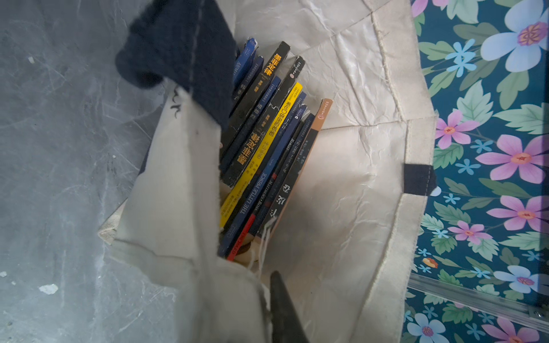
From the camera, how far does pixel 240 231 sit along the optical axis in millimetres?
195

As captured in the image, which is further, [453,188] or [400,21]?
[453,188]

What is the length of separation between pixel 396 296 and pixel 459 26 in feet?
1.296

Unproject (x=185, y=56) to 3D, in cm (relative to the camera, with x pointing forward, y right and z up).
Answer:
(6.6, -2.8, 3.8)

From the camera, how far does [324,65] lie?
0.241m

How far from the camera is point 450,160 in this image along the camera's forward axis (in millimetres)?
413

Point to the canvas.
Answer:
(190, 208)

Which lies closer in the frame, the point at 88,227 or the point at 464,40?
the point at 88,227

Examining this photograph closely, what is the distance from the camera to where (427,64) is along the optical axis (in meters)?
0.348

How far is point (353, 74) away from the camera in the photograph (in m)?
0.230

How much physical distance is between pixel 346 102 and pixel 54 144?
0.345 m

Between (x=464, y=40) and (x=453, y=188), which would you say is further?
(x=453, y=188)

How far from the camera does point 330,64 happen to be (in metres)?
0.235

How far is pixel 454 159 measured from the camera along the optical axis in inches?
16.09

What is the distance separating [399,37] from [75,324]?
1.392ft

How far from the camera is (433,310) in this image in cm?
57.1

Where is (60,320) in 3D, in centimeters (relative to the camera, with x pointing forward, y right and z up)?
(19.6, -21.1, -14.2)

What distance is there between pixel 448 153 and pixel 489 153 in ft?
0.186
